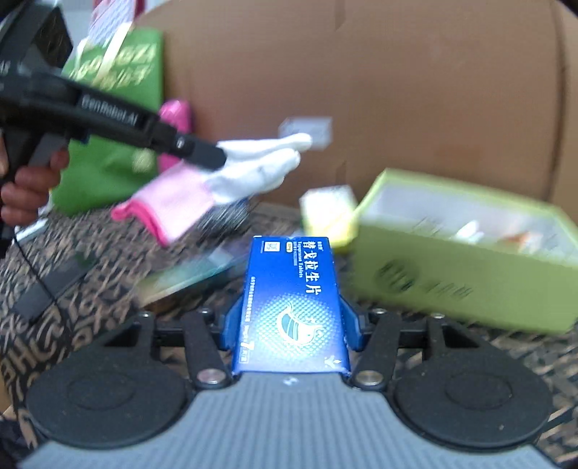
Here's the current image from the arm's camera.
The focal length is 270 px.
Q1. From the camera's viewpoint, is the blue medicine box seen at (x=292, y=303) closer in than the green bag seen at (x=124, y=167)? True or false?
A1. True.

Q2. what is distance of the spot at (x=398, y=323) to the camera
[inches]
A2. Its depth is about 3.3 inches.

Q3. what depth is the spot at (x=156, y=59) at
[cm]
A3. I'd estimate 43.2 centimetres.

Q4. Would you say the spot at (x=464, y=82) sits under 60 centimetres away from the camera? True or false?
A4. True.

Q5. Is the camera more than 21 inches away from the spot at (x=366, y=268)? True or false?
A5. False.

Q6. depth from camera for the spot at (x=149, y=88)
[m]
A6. Maybe 0.445 metres.

